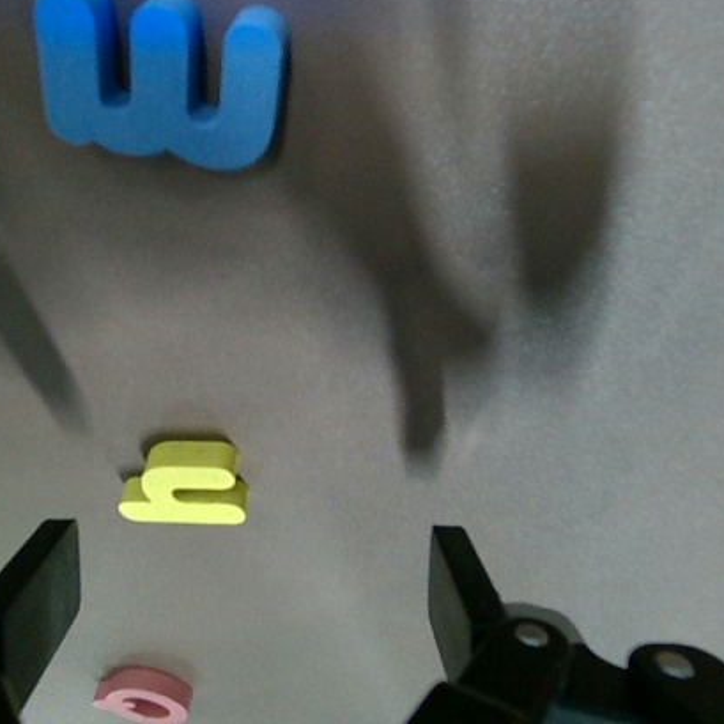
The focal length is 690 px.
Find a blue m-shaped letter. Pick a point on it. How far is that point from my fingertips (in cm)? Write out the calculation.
Where the fingertips would meet: at (254, 566), depth ≈ 16.4 cm
Blue m-shaped letter: at (156, 117), depth ≈ 10.5 cm
Forward = object depth - fingertip depth = 10.5 - 16.4 = -5.9 cm
Right of the fingertips ≈ -1.1 cm
Down from the fingertips ≈ -9.1 cm
Distance = sqrt(forward^2 + right^2 + down^2) = sqrt((-5.9)^2 + (-1.1)^2 + (-9.1)^2) = 10.9 cm
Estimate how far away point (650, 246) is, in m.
0.117
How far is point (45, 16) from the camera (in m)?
0.098
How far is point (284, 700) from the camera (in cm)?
25.3
